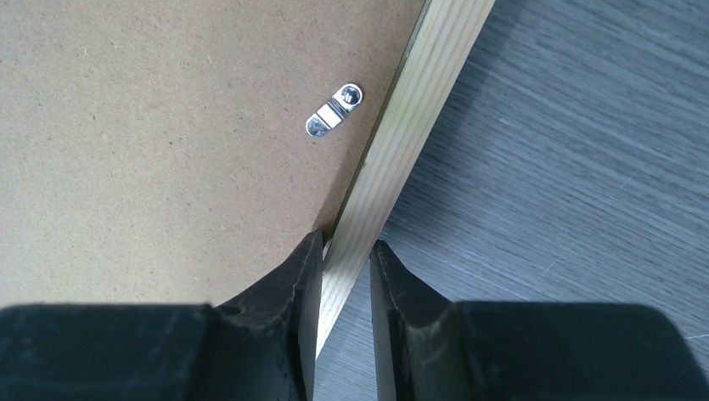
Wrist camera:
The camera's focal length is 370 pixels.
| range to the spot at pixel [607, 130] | 4.7 in |
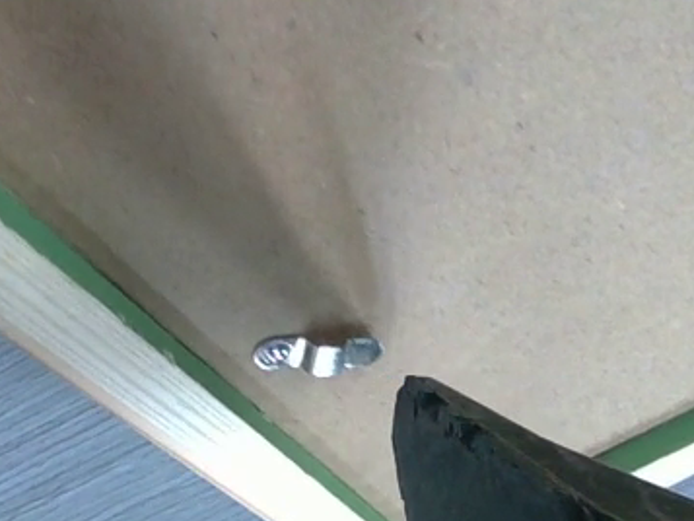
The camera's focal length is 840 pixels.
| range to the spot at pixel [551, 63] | 5.7 in |
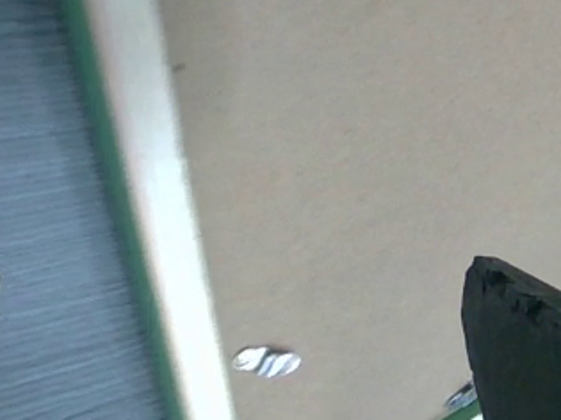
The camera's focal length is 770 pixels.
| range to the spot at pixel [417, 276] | 11.6 in |
